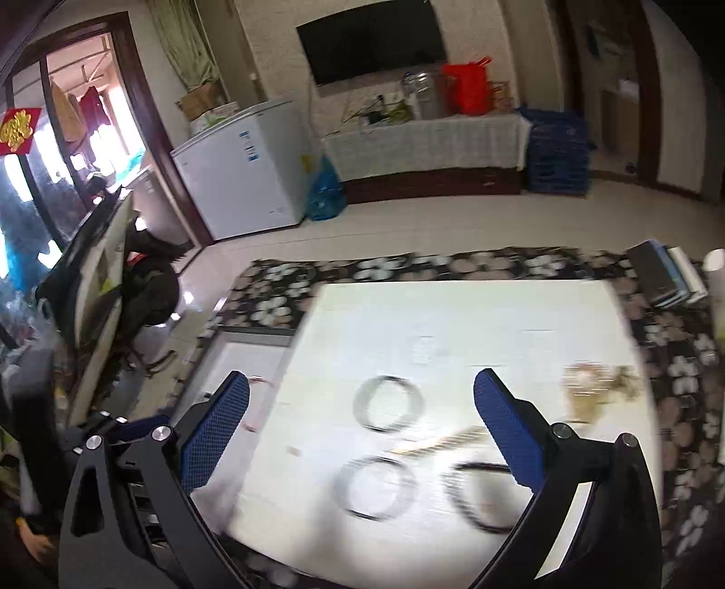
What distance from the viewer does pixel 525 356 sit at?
7.70 inches

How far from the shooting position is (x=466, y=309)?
249 millimetres

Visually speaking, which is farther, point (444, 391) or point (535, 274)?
point (535, 274)

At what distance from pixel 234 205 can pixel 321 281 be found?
1.529m

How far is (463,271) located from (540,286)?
0.188 m

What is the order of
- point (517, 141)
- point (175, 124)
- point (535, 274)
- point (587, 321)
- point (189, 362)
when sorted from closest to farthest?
point (587, 321)
point (535, 274)
point (189, 362)
point (517, 141)
point (175, 124)

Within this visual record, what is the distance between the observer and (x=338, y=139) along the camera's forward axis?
1431 mm

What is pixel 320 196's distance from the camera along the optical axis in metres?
1.730

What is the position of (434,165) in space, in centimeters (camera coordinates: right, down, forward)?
(43.1, -75.2, 142.2)

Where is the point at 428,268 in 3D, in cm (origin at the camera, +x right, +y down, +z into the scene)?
(11.6, -4.8, 45.1)

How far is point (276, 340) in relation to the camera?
39.6 cm

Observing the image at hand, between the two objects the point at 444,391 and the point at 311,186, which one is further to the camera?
the point at 311,186

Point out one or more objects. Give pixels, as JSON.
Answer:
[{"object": "bangles", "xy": [389, 404]}]

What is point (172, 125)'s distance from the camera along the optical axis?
138.0 cm

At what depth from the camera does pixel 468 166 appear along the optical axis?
1362 millimetres

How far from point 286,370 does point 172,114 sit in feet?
7.186

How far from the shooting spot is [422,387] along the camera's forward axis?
20.5 centimetres

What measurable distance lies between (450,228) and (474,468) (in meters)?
1.289
